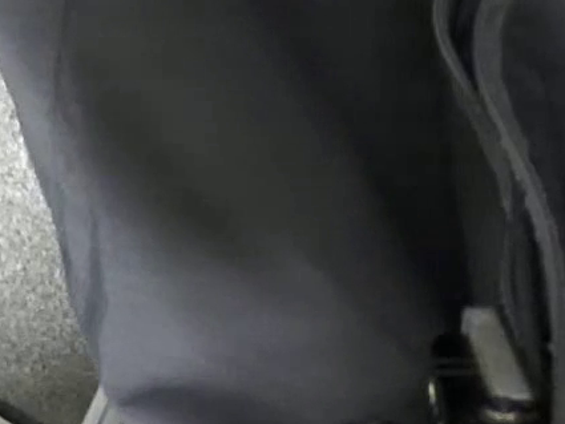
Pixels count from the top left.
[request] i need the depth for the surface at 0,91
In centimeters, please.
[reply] 160.0 centimeters
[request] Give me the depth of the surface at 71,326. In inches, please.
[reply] 81.6 inches
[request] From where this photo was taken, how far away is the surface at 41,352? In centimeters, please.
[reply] 218.6 centimeters
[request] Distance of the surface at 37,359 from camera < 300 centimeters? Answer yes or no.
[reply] yes
